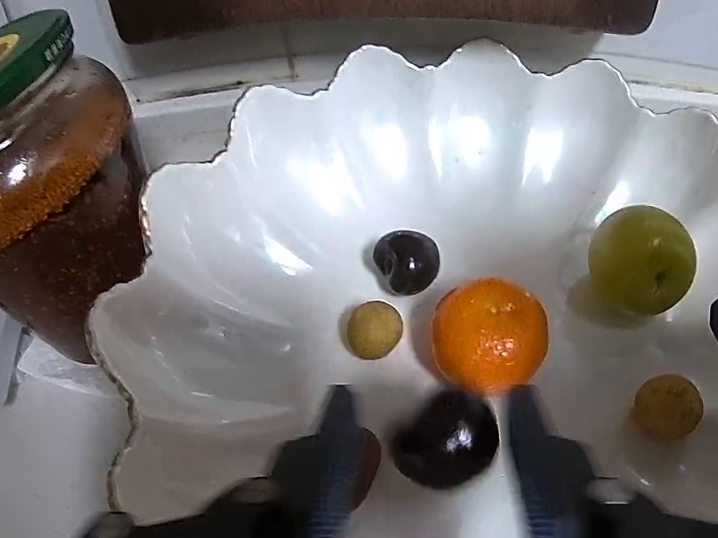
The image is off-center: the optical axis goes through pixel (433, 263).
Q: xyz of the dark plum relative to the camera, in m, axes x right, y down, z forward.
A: (0.004, 0.037, 0.106)
